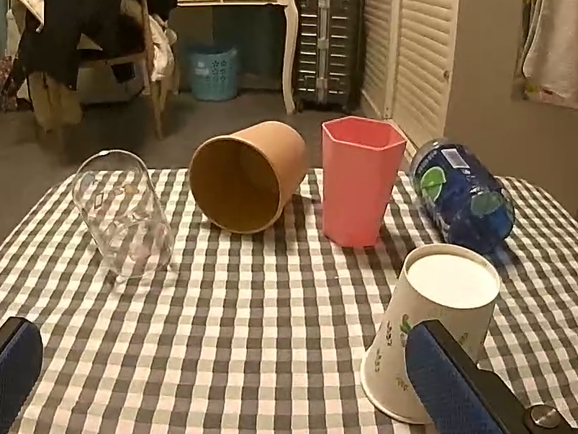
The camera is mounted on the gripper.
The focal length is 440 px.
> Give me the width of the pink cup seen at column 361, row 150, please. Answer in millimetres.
Looks like 56 millimetres.
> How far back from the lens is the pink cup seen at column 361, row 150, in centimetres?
Roughly 30.7 centimetres from the viewpoint.
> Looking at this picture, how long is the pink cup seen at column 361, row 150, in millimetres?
Looks like 107 millimetres.
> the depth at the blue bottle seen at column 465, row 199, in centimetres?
The blue bottle seen at column 465, row 199 sits about 31.0 centimetres away.
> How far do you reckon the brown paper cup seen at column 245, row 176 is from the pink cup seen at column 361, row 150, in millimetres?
About 143 millimetres apart.
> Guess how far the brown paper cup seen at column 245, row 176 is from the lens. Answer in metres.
Somewhere near 0.426 metres.
